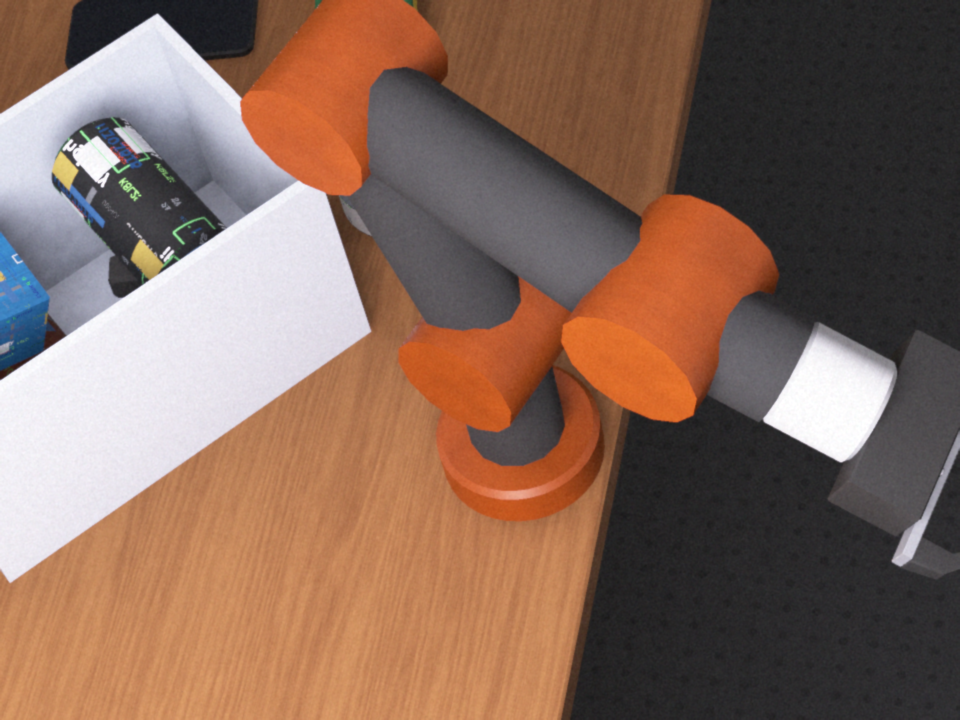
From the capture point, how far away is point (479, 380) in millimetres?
1485

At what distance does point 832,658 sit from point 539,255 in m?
1.01

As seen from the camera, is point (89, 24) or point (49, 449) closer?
point (49, 449)

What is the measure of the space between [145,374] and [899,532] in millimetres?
530

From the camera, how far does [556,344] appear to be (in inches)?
59.70

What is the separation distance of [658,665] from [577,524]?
0.67 metres

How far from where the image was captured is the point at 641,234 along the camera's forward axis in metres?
1.31

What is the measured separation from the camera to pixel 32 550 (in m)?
1.64

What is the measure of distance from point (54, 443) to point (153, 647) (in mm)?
147

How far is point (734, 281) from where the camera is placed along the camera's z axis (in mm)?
1293

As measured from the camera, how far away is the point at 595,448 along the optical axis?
1602mm

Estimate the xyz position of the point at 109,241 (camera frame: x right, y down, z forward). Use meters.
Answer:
(-0.244, -0.078, 1.633)

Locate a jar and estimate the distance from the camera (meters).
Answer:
[131,197], 1.619 meters

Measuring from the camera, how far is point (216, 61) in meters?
1.89

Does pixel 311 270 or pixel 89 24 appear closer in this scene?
pixel 311 270

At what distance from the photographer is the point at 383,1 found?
54.11 inches

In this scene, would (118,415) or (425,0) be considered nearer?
(118,415)

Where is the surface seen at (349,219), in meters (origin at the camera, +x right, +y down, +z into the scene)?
(-0.094, -0.101, 1.773)
